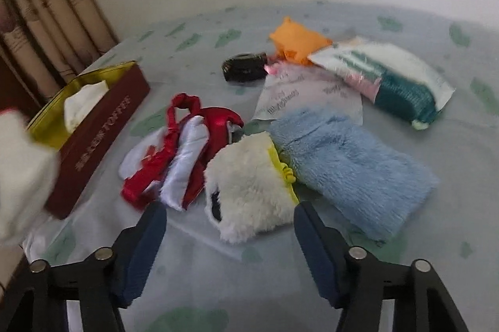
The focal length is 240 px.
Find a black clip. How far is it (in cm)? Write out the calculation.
Pixel: (244, 66)
Opposite edges: (221, 70), (264, 66)
Size in the image = √((264 − 221)² + (70 − 66)²) = 43 px
Physical size ≈ 5.2 cm
Depth = focal length × physical size ÷ size in the image = 240 × 5.2 ÷ 43 = 29.0 cm
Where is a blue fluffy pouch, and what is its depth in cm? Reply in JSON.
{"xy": [349, 162], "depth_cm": 13.7}
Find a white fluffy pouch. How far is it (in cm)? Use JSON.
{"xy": [246, 186], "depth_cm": 13.9}
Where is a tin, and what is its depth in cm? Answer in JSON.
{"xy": [100, 134], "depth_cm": 26.1}
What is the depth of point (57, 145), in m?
0.329
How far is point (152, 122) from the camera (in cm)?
28.6
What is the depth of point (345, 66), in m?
0.203
